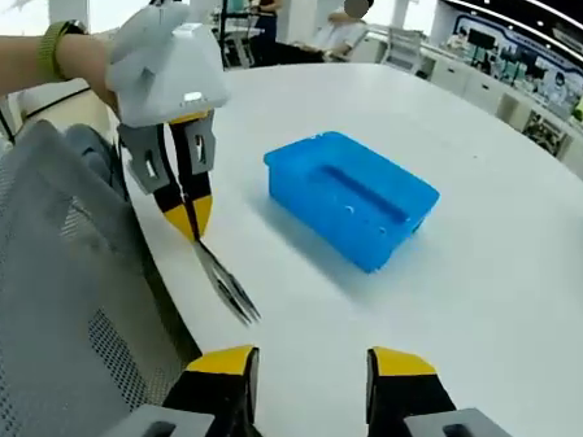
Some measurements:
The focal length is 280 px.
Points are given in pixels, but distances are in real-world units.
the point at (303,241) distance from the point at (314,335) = 10.1 cm
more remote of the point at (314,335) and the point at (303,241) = The point at (303,241)
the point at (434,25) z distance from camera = 461.8 cm
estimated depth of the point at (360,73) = 87.1 cm
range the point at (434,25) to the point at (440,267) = 708.9 cm
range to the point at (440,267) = 26.5 cm
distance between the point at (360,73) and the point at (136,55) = 94.4 cm
